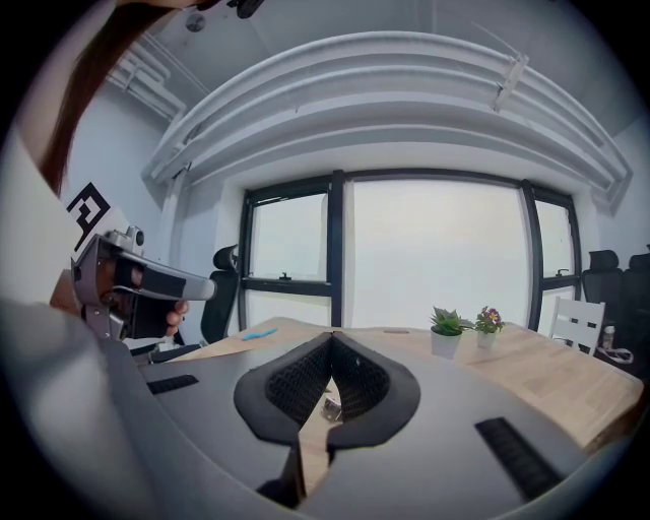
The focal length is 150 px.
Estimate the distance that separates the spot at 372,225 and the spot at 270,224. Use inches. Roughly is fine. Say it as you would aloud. thirty-four inches
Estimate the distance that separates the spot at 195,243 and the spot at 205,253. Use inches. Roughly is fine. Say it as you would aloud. nine inches
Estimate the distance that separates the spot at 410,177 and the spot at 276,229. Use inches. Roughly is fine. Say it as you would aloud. forty-six inches
